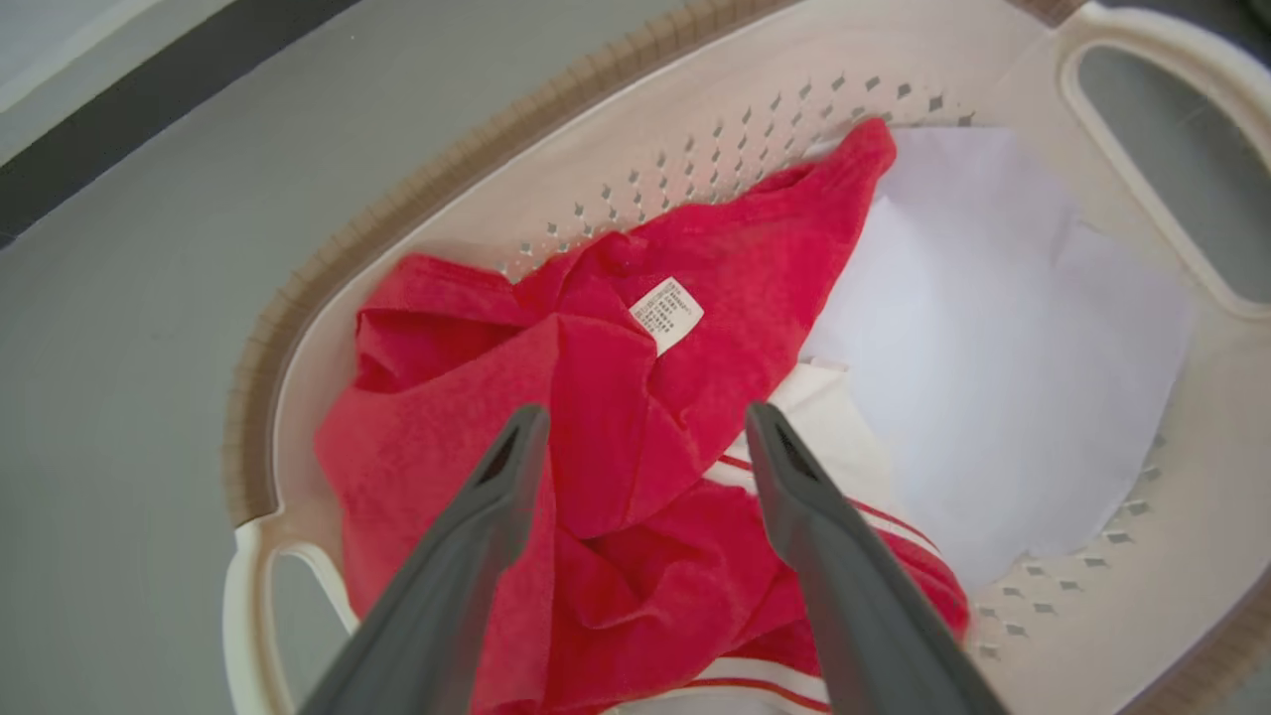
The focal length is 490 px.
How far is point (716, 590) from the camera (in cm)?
17.5
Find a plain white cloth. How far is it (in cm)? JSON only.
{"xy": [992, 349], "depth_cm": 20.3}
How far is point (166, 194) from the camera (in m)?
0.304
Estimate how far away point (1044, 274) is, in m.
0.185
